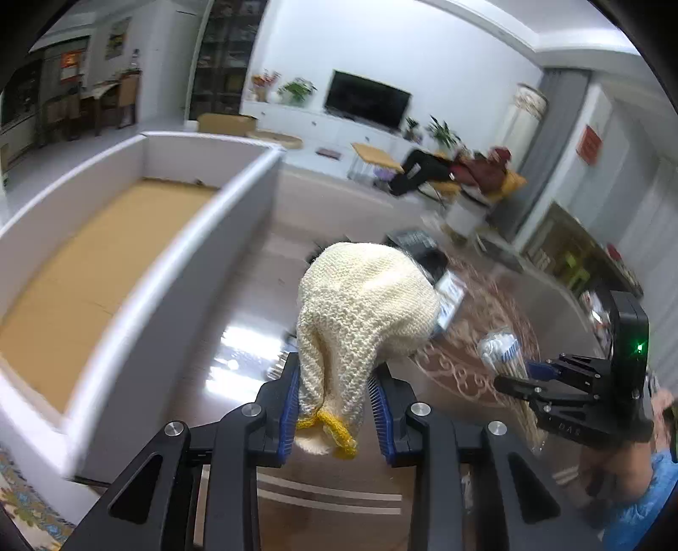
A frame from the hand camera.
distance camera point column 286, row 137
Use a full sentence. The picture puts point column 286, row 137 at a depth of 95.7 in.
I need to know: is point column 427, row 215 over 14 in from the camera? yes
depth from camera for point column 551, row 326
Use a full sentence. Point column 551, row 326 sits 17.1 in from the camera.
